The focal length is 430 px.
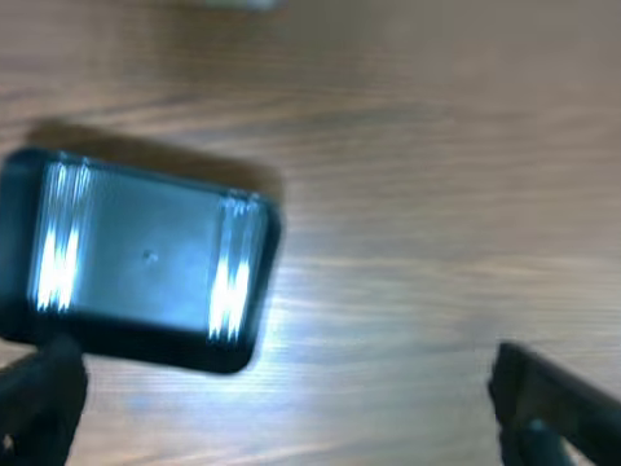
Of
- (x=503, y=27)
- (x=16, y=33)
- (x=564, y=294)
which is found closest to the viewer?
(x=16, y=33)

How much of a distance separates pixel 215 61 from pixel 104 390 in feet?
0.876

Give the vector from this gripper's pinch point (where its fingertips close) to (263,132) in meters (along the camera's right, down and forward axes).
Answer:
(-0.031, -0.107, 0.220)

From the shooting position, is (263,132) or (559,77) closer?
(263,132)

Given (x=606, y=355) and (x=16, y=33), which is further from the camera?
(x=606, y=355)

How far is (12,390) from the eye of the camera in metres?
0.074

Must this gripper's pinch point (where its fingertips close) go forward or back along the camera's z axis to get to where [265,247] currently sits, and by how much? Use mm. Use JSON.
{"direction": "forward", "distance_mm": 225}

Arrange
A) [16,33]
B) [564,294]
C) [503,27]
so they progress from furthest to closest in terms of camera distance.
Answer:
[564,294], [503,27], [16,33]

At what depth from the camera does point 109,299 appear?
311 millimetres

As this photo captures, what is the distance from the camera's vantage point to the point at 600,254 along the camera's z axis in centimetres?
38.3

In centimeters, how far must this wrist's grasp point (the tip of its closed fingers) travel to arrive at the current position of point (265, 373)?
26.1

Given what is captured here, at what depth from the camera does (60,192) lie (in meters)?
0.294

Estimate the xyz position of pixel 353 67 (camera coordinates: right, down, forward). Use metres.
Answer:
(0.032, -0.125, 0.324)

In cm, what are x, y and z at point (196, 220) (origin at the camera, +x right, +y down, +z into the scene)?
(-8.7, -0.9, 31.6)

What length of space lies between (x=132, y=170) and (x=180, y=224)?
52 mm

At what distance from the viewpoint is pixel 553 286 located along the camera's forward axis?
0.380 m

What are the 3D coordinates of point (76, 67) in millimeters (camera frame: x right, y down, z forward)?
(-166, -117, 291)

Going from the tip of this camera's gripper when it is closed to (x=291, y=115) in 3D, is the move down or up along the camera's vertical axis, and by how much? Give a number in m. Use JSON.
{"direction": "up", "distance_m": 0.120}

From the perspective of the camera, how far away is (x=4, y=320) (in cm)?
26.9

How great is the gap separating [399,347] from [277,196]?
164mm

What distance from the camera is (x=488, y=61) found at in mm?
341

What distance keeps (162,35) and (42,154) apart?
0.119 m

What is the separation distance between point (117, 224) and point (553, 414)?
29.7 centimetres

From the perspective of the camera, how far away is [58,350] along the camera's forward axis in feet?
0.291

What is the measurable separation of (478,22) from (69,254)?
35.7cm

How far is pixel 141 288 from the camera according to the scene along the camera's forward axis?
315 millimetres

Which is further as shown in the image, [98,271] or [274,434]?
[274,434]
